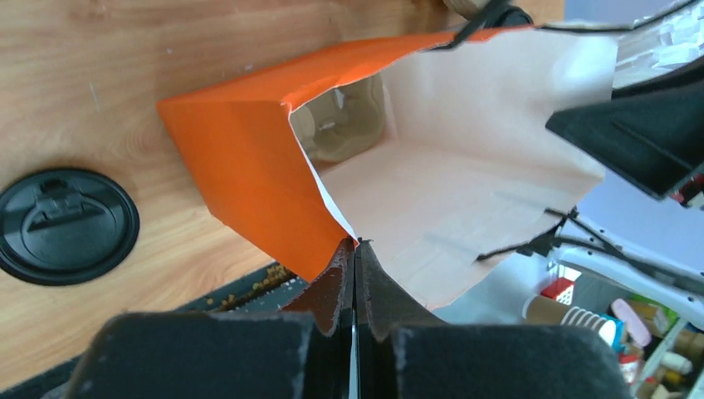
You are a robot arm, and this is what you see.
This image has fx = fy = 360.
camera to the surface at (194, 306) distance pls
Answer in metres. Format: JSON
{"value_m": 0.39}

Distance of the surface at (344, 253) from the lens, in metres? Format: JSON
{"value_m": 0.12}

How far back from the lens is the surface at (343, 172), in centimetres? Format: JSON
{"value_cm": 38}

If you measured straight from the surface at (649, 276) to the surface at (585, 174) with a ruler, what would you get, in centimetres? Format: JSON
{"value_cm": 27}

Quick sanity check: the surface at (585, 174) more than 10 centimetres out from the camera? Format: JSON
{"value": true}

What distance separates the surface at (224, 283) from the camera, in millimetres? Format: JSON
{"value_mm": 392}

